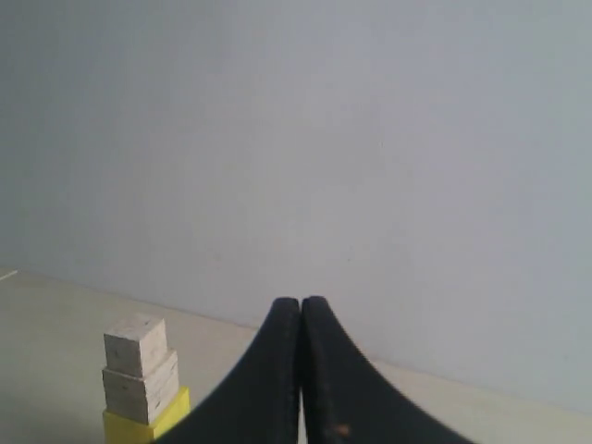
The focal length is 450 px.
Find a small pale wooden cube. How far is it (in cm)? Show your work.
Pixel: (136, 339)
Opposite edges: (133, 316), (138, 376)
Size in pixels = sqrt((138 - 133)^2 + (376 - 316)^2) = 60 px
Real size: about 5.6 cm
Depth = focal length * real size / size in pixels = 450 * 5.6 / 60 = 42.0 cm
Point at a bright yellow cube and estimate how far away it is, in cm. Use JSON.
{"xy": [122, 430], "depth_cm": 45.0}
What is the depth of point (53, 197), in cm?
91.0
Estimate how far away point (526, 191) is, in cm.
56.8
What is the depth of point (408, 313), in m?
0.689
